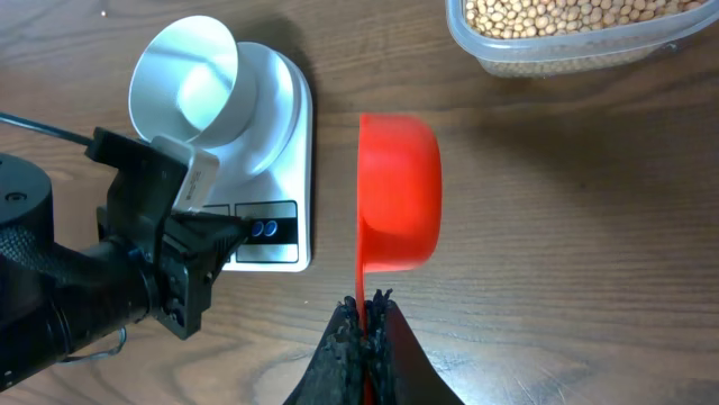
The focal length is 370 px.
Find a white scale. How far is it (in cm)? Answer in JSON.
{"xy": [261, 189], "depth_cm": 33.6}
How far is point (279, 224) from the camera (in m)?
0.327
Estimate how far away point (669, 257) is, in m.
0.241
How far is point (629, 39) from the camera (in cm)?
21.0
